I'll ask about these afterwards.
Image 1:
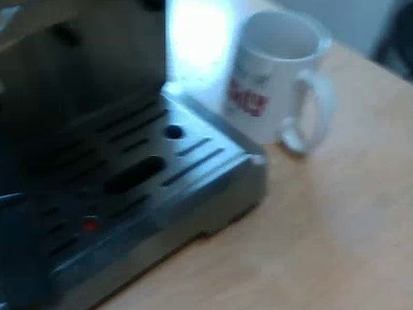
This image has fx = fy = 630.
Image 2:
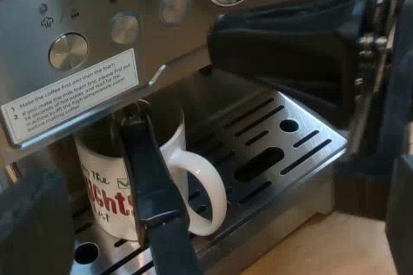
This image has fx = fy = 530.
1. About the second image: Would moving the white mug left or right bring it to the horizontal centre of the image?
right
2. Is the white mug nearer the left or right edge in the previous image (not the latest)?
right
